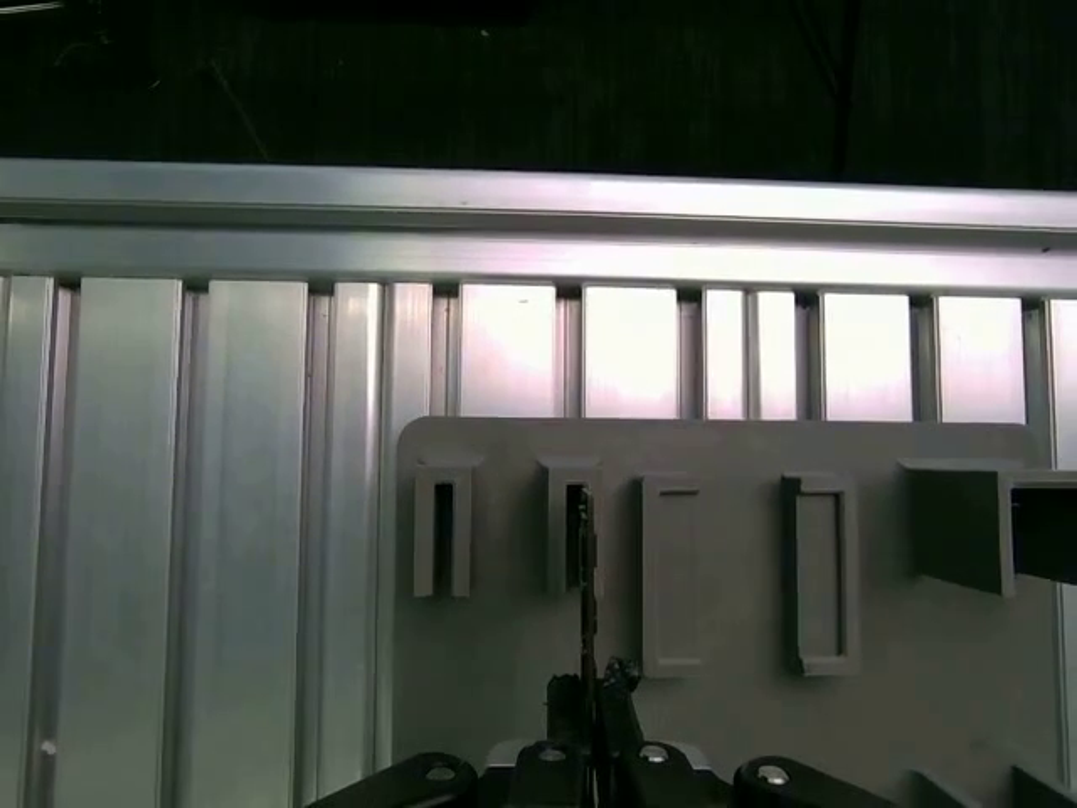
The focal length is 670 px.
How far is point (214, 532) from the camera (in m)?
0.20
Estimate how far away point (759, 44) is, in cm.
107.9
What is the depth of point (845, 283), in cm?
22.1
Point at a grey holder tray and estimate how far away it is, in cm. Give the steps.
Location: (832, 593)
Opposite edges: (396, 602), (1058, 616)
Size in pixels = √((1058 − 396)² + (616 − 602)²) = 662 px
Physical size ≈ 21.2 cm
Depth = focal length × physical size ÷ size in pixels = 670 × 21.2 ÷ 662 = 21.5 cm
